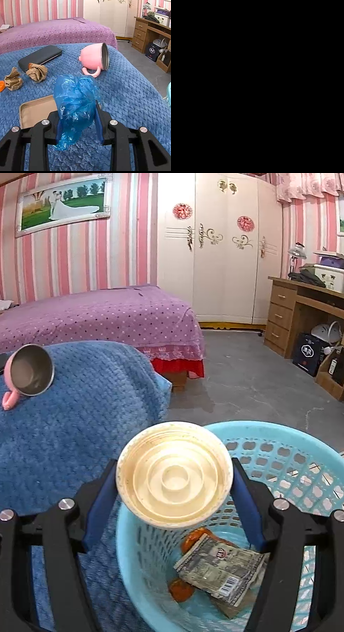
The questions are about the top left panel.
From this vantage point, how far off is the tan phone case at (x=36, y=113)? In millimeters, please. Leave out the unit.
169
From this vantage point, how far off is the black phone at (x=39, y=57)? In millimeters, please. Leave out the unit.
306
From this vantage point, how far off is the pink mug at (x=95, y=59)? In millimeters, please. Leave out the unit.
252
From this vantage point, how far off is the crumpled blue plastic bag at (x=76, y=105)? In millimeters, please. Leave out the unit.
93
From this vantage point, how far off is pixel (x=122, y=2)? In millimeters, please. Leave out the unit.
1791
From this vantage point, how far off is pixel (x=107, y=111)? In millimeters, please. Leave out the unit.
188
